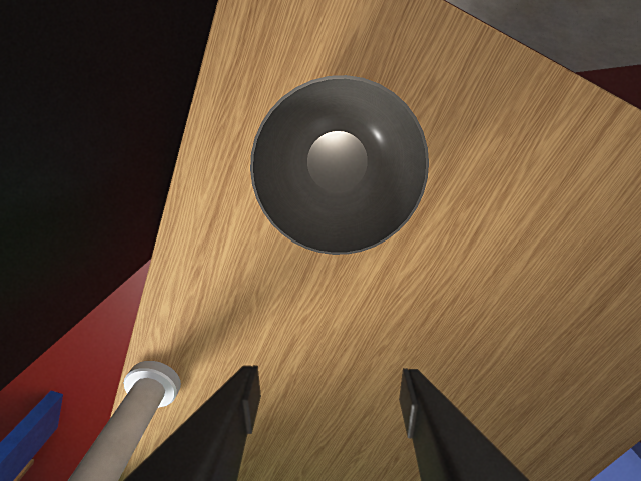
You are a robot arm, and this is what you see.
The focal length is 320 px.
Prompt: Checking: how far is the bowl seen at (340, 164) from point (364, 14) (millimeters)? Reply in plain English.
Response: That's roughly 163 mm.

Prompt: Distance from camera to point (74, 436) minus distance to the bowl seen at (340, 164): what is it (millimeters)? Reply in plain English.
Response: Point (74, 436) is 1604 mm farther back.

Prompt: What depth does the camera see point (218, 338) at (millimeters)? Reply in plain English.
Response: About 531 mm from the camera.

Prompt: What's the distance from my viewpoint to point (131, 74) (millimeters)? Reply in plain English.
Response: 801 mm or so.

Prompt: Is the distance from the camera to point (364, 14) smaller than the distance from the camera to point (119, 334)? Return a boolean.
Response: True

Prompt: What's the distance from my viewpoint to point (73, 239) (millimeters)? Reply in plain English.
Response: Looks like 842 mm.

